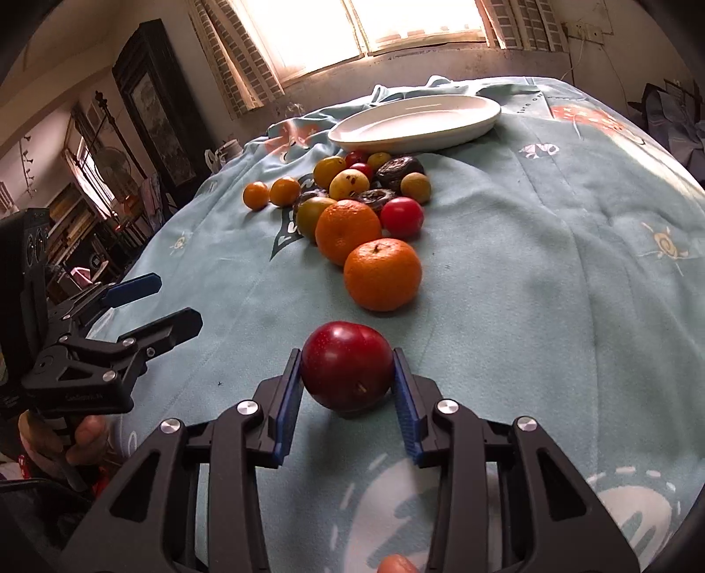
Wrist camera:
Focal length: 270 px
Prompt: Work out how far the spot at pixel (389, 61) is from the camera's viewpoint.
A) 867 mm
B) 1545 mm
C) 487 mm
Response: A)

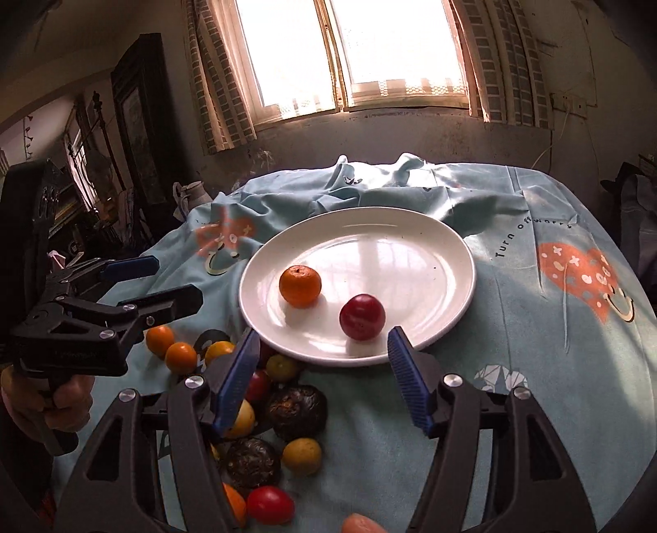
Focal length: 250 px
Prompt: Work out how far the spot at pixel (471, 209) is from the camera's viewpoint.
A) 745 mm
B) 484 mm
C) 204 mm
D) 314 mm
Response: D)

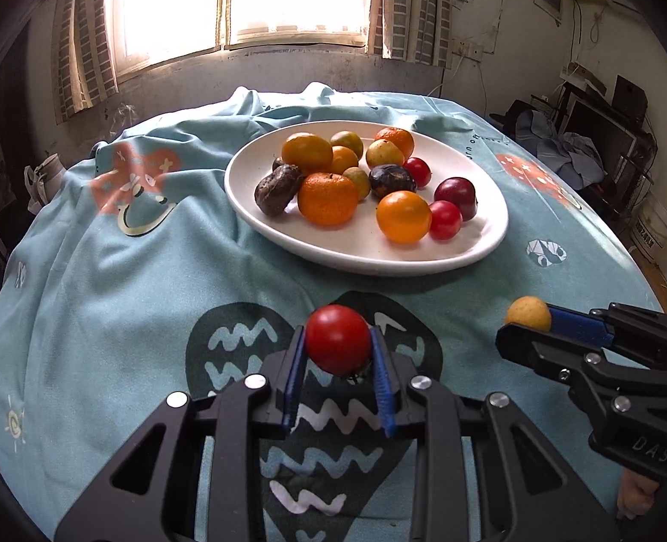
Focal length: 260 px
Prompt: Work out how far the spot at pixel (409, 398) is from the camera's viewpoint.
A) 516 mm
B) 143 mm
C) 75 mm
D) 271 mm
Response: C)

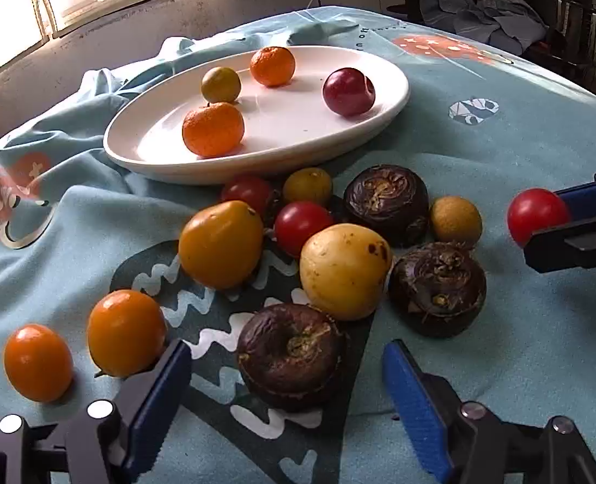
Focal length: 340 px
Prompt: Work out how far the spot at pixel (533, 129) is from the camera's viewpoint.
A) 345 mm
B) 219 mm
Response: B)

